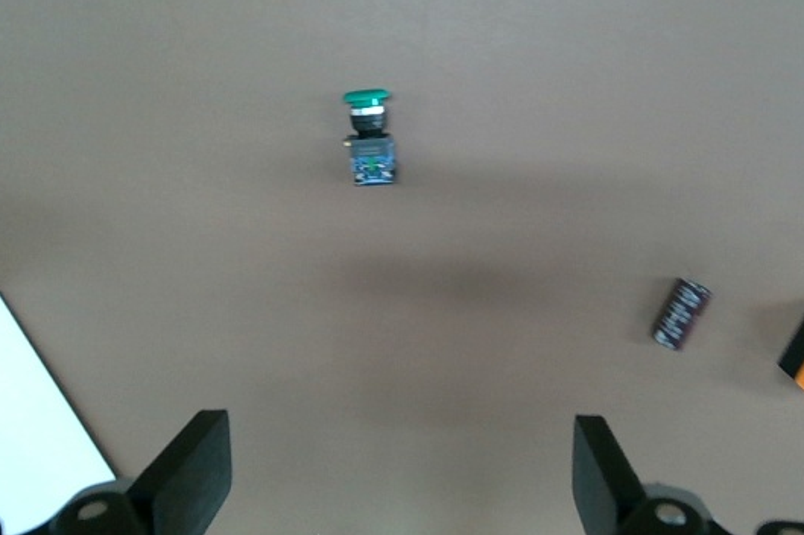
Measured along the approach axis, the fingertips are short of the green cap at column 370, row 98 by 33.6 centimeters.
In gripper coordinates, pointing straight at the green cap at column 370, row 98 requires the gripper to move up.
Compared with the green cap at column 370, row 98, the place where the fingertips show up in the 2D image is lower.
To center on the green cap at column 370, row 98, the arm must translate left.
